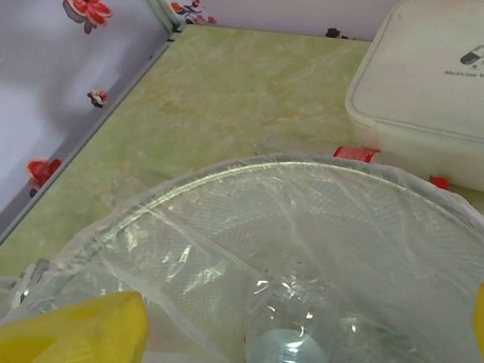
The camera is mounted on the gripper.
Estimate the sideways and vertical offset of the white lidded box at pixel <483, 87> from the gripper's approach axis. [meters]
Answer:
Right by 0.193 m; down by 0.054 m.
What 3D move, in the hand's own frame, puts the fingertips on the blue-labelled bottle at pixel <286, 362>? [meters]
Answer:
Left by 0.012 m; down by 0.176 m; forward by 0.121 m.
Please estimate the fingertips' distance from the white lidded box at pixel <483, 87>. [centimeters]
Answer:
Around 40.9 cm.
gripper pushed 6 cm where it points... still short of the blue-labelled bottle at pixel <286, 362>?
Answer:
Yes.
